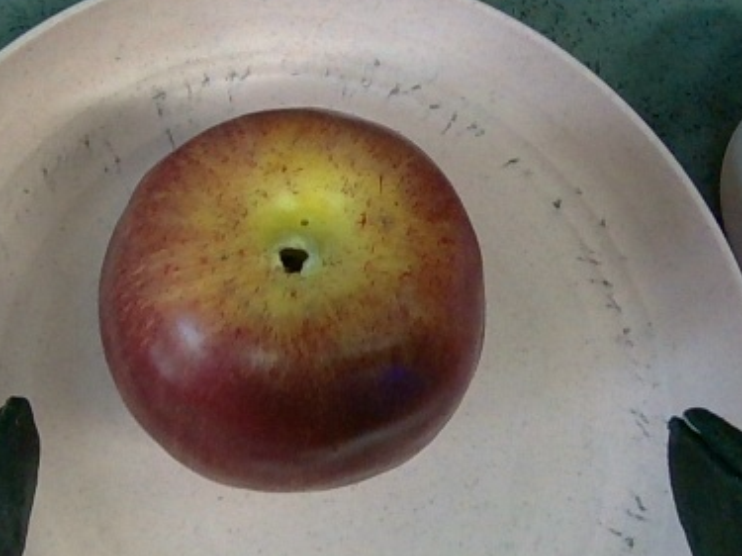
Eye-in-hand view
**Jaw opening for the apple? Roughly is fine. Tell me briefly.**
Best guess: 7 cm.

